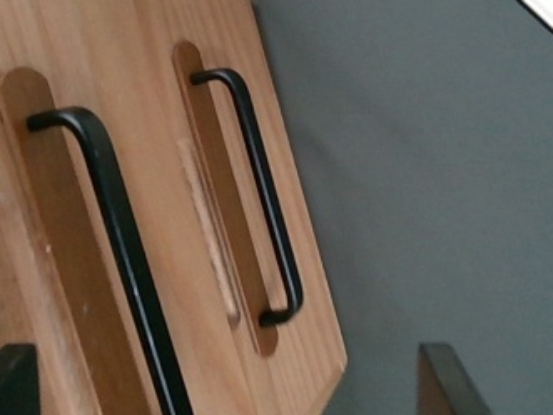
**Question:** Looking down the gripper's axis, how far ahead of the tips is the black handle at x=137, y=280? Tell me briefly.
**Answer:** 11.8cm.

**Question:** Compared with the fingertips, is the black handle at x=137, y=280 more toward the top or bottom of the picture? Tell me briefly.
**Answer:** The black handle at x=137, y=280 is closer to the top edge than the fingertips.

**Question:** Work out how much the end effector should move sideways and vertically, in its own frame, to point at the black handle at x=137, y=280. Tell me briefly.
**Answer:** Move 4.4cm left and 2.5cm down.

